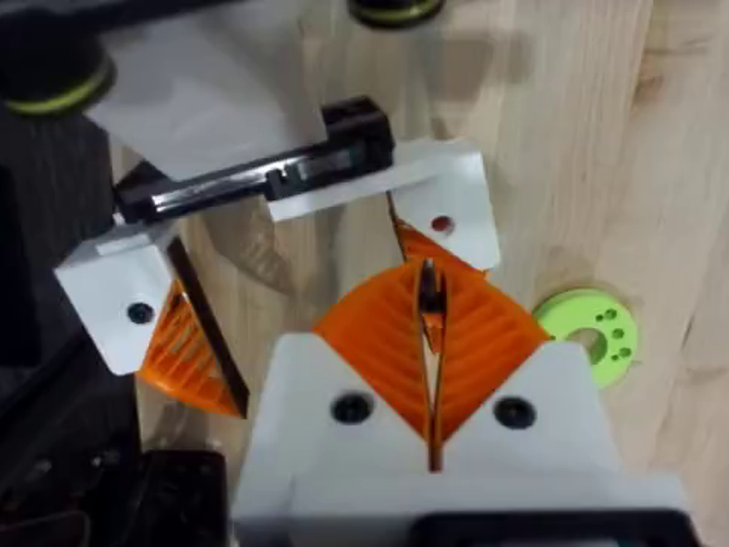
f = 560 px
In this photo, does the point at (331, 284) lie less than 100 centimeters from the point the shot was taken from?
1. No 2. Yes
2. Yes
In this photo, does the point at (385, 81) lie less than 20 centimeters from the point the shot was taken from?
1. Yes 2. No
2. No
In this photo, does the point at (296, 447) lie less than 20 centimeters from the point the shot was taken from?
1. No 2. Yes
2. Yes
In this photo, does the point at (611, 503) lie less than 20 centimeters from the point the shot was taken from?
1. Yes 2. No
1. Yes
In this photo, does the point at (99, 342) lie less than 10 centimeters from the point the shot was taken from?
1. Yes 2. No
2. No
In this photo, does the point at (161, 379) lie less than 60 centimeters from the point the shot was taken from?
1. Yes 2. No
1. Yes
